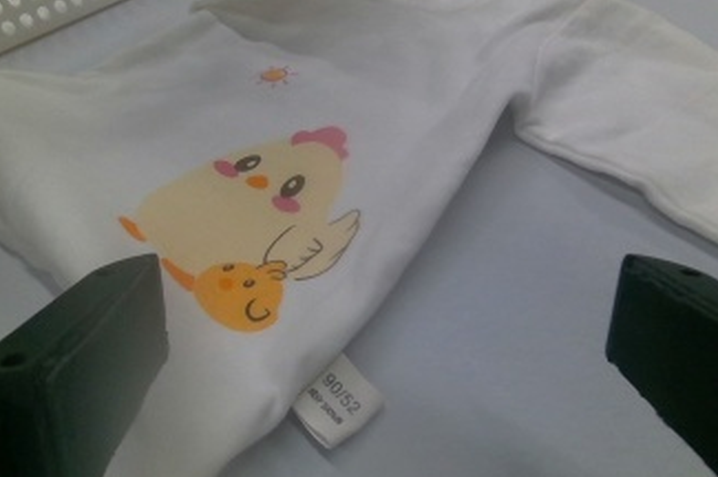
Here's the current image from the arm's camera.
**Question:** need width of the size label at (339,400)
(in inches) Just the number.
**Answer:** 0.9

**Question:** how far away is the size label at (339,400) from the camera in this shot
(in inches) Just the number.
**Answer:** 5.5

